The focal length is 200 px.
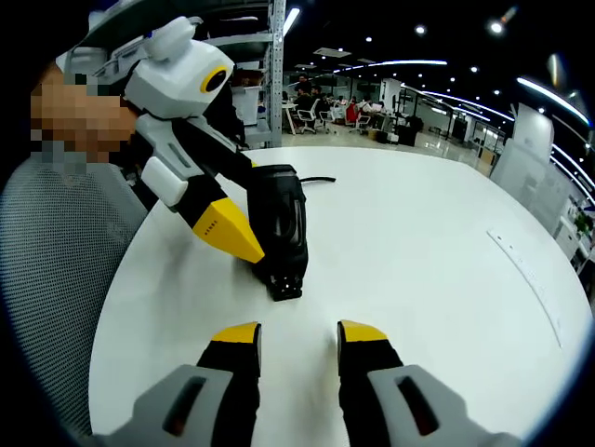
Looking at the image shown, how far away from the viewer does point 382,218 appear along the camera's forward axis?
0.257 metres

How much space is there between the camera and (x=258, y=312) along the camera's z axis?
146 millimetres

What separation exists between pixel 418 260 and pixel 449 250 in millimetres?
65

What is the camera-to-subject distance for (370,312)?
14.8 cm

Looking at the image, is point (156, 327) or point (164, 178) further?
point (156, 327)

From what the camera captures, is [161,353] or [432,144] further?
[432,144]

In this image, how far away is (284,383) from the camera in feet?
0.336

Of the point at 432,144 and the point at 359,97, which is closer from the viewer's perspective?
the point at 432,144

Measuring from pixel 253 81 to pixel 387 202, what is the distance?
3.633ft

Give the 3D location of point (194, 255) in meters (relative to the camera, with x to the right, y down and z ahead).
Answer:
(-0.116, 0.027, 0.190)

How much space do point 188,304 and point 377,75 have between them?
673.7cm

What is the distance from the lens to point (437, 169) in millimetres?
492

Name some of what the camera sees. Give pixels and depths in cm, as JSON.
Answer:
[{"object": "tape measure", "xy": [280, 224], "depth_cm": 14.4}]

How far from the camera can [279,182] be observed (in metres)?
0.145

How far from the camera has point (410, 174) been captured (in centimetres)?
41.2

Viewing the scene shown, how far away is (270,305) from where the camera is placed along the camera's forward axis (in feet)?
0.498

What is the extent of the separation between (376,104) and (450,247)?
523.4 centimetres

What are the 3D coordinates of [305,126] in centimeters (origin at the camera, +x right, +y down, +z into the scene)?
(8.0, -225.0, 382.5)
